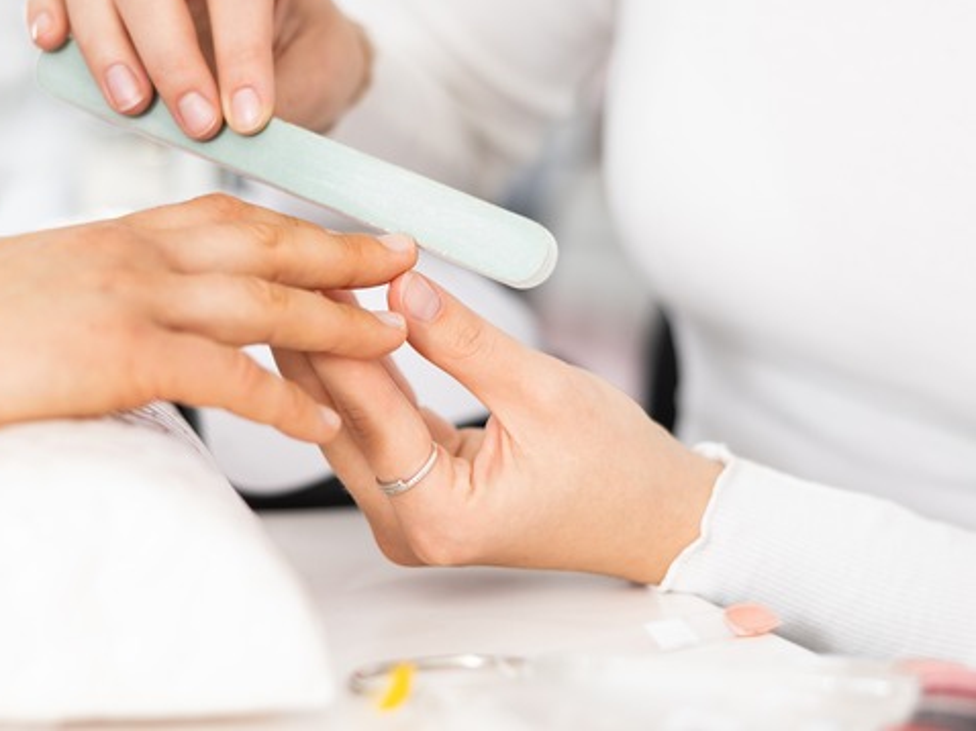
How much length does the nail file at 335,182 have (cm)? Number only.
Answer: 17.8
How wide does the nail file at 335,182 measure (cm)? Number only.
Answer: 2.0
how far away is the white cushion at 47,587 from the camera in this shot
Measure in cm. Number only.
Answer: 65.0
